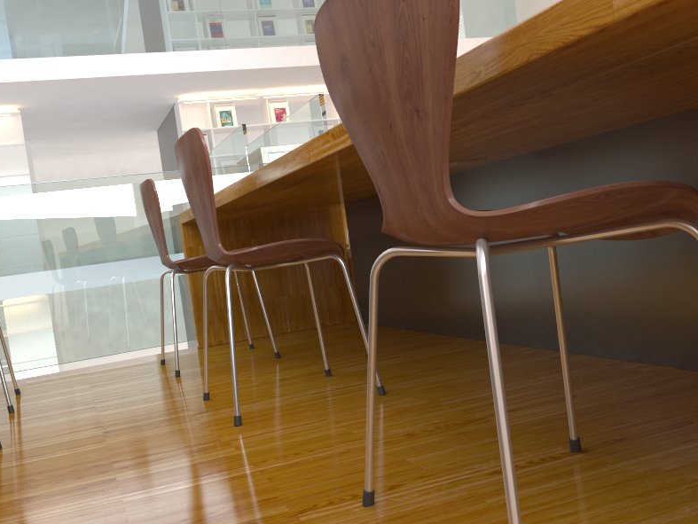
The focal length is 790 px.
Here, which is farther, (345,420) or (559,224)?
(345,420)

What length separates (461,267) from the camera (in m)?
2.64

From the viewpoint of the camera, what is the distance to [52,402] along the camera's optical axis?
251 cm

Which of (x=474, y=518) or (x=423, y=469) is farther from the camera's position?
(x=423, y=469)

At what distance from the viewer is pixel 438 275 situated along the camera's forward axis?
2.81m

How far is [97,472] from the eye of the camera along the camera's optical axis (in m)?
1.54

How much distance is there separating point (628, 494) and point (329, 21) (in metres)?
0.73

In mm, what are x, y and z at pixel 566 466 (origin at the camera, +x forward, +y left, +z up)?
(1188, -328, -310)

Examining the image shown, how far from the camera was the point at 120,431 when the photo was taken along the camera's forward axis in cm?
190

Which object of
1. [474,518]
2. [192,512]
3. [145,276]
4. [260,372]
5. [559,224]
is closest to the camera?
[559,224]

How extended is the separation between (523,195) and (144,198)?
1381mm

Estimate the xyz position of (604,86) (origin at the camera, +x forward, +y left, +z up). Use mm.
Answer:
(1164, -376, 259)

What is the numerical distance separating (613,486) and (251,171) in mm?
2825

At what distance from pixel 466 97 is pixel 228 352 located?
2.29 m

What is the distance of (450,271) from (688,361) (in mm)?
1075

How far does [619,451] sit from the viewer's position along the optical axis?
1226 mm

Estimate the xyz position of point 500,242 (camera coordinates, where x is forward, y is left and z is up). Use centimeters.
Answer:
(239, -46, 6)

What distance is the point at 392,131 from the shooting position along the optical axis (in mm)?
924

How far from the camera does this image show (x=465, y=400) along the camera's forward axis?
1.73 m

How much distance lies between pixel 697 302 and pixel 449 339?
1.12 meters

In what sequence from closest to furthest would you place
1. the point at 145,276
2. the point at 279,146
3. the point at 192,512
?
the point at 192,512
the point at 145,276
the point at 279,146

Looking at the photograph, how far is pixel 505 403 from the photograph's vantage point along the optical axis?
0.78m
